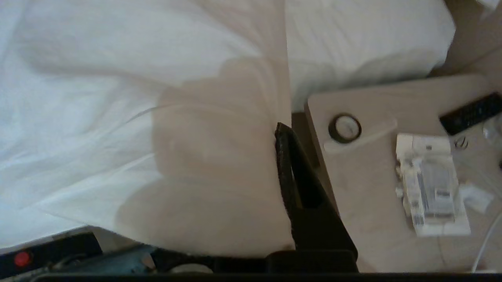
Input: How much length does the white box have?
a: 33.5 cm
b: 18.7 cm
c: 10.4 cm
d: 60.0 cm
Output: b
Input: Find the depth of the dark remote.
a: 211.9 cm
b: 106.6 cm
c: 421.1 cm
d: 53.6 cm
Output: d
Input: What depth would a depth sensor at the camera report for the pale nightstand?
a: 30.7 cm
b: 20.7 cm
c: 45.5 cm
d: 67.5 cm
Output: c
